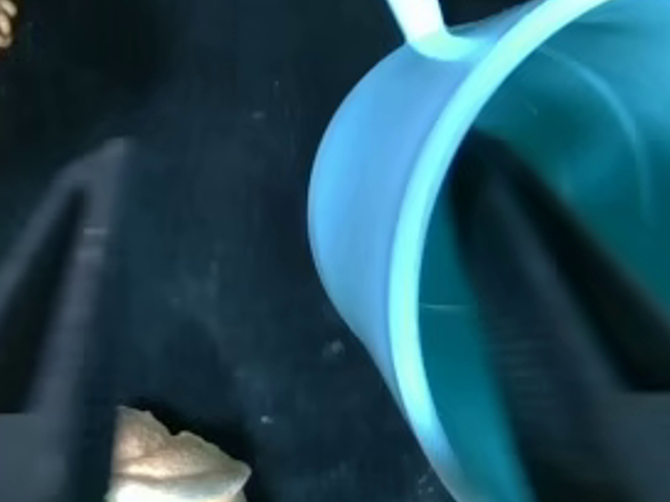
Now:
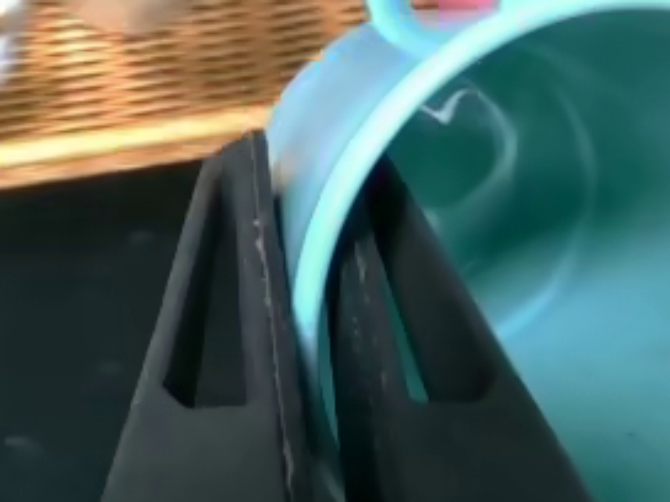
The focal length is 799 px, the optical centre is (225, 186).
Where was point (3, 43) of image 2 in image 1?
out of view
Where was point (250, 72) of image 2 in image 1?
out of view
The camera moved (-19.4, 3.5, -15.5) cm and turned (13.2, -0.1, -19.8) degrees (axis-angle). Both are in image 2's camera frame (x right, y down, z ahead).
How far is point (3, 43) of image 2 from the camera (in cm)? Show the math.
In image 1: out of view, so can't triangulate
Depth by eye ≈ 28.1 cm
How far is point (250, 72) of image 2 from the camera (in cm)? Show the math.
In image 1: out of view, so can't triangulate
Depth by eye ≈ 31.9 cm
